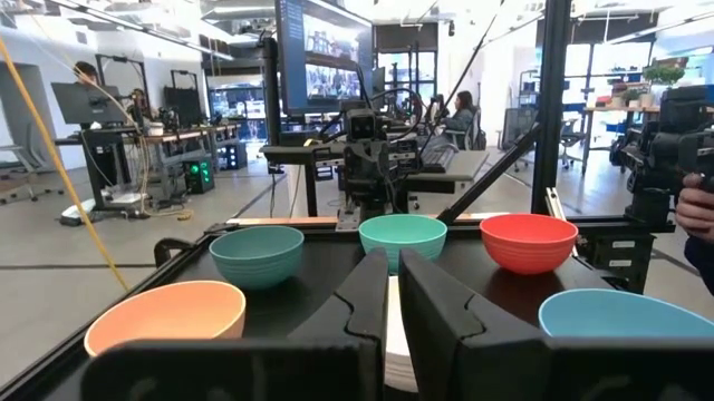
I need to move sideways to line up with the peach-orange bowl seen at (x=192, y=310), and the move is 217 mm left.
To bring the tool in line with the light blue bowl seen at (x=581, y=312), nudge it right.
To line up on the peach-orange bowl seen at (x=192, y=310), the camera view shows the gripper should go down.
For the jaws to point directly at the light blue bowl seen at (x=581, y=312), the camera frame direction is down.
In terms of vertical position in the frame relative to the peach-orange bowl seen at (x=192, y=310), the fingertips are further up.
